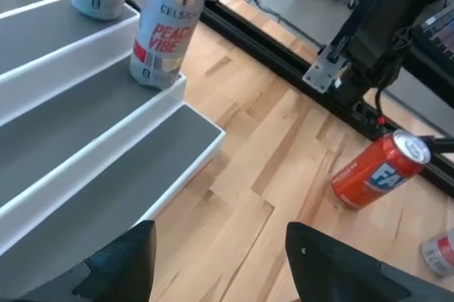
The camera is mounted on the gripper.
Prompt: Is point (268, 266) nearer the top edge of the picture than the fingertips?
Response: no

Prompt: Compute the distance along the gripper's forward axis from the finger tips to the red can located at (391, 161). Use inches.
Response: ~11.3in

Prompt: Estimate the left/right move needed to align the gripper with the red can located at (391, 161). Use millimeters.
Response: 239mm right

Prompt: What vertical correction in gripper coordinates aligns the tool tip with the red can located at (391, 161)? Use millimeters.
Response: 59mm down

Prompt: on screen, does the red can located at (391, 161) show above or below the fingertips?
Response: above

